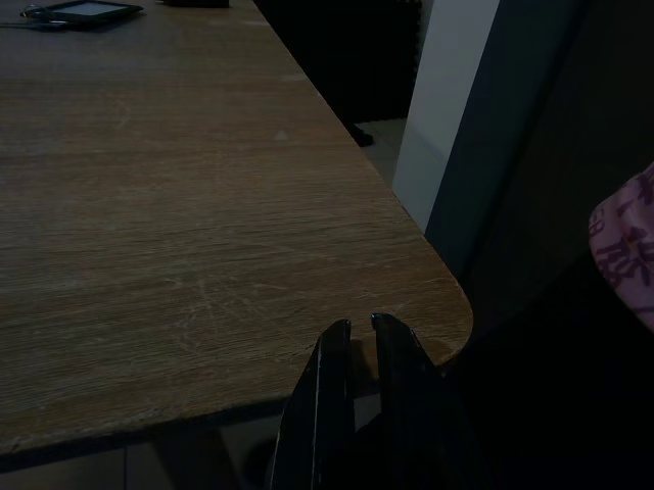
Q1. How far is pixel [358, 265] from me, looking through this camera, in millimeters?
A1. 142 mm

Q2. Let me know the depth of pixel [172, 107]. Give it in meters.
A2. 0.253 m

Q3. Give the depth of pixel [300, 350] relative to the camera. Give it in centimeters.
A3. 11.2 cm

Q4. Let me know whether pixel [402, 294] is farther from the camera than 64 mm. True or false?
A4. true

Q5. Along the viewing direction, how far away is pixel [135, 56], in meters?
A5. 0.336 m

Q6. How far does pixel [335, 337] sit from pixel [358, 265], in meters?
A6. 0.048 m

